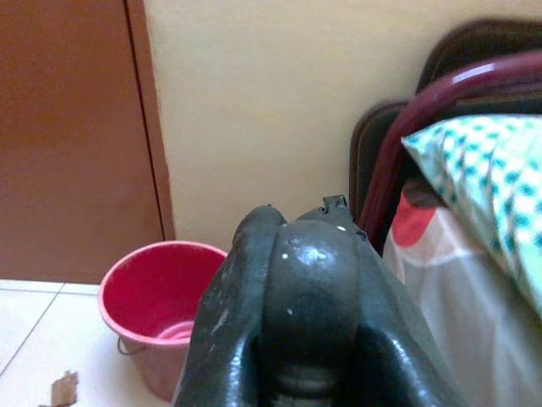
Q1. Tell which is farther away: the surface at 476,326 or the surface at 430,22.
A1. The surface at 430,22.

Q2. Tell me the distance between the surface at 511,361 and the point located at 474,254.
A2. 13.1 centimeters.

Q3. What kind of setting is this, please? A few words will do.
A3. Indoors, in a room

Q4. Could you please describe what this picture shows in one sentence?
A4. A black gripper points toward a pale yellow wall, with a pinkish-red bucket on the left near a brown door-like panel, and a dark red curved frame, a plastic bag and a green-and-white patterned fabric item on the right.

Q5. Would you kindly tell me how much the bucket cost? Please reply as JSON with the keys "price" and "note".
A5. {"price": null, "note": "The price of the bucket can't be told from the photo."}

